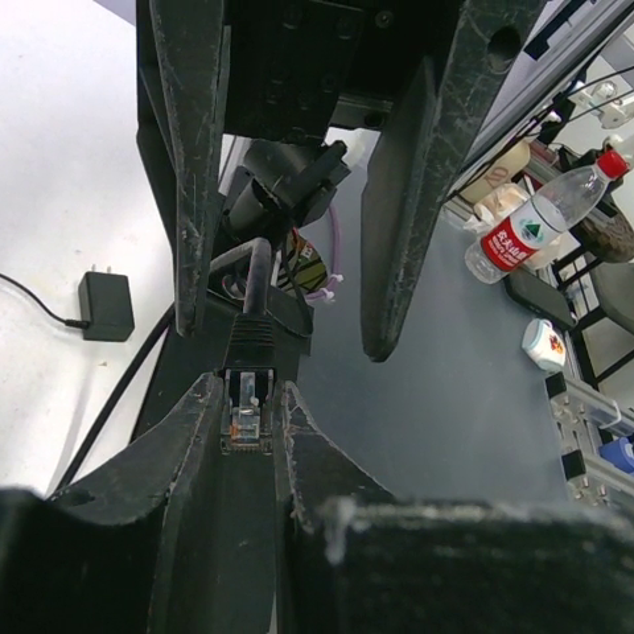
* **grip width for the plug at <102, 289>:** 0.038 m
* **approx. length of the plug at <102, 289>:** 0.054 m
